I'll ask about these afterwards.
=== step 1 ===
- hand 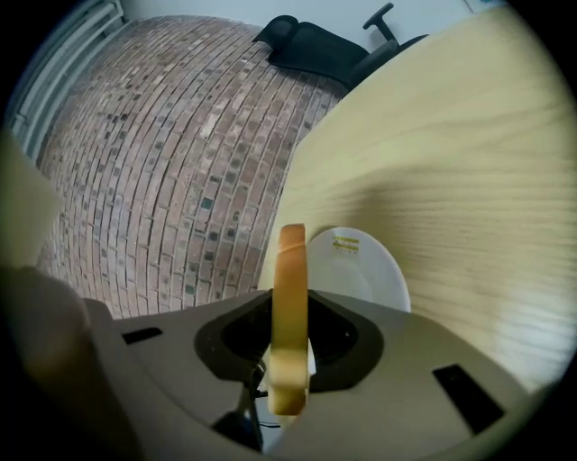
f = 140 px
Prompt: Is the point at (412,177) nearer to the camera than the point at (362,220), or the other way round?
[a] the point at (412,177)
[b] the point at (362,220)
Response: [a] the point at (412,177)

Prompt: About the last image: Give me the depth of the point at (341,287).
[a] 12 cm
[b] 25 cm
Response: [a] 12 cm

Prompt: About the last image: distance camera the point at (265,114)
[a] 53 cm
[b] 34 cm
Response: [a] 53 cm

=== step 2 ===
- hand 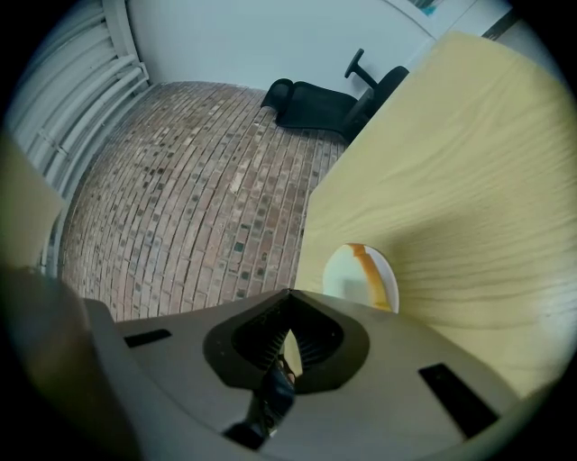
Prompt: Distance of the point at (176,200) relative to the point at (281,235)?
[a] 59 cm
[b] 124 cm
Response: [a] 59 cm

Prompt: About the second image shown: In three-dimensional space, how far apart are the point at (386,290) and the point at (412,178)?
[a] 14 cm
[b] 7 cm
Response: [a] 14 cm

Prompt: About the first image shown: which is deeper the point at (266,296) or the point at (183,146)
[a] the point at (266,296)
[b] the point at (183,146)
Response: [b] the point at (183,146)

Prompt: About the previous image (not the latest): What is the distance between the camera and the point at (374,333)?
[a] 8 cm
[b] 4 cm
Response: [b] 4 cm

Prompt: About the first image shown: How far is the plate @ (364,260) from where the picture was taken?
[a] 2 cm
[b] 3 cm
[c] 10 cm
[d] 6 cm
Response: [c] 10 cm

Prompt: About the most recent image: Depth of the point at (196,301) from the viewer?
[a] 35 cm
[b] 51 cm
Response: [b] 51 cm

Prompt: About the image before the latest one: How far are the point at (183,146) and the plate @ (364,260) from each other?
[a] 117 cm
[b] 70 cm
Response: [b] 70 cm

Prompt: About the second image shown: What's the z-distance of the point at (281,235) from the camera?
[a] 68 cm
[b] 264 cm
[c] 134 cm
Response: [a] 68 cm

